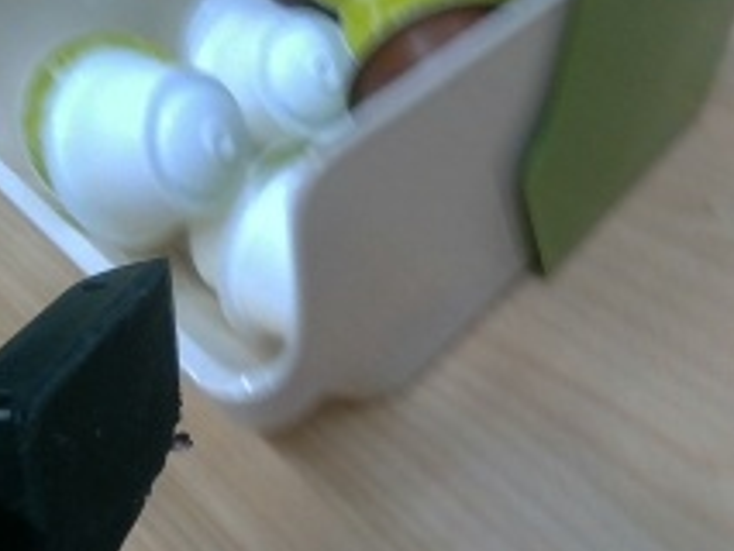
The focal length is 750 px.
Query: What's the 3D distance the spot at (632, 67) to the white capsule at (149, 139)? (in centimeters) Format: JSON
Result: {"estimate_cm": 13.1}
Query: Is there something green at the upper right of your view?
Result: Yes, there is.
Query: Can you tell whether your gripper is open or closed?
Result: No, only one dark finger is visible.
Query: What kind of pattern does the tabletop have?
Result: It has a light wood-grain pattern with fine streaks.
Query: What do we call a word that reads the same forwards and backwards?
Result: A word that reads the same both ways is called a palindrome.
